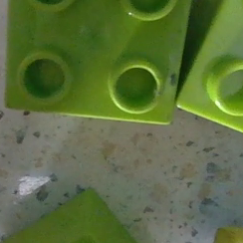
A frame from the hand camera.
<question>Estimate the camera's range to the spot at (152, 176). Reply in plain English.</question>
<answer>Roughly 99 mm.</answer>
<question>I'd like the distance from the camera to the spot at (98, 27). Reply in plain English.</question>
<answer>Roughly 65 mm from the viewpoint.</answer>
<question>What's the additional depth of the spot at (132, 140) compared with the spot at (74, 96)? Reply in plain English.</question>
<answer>26 mm farther.</answer>
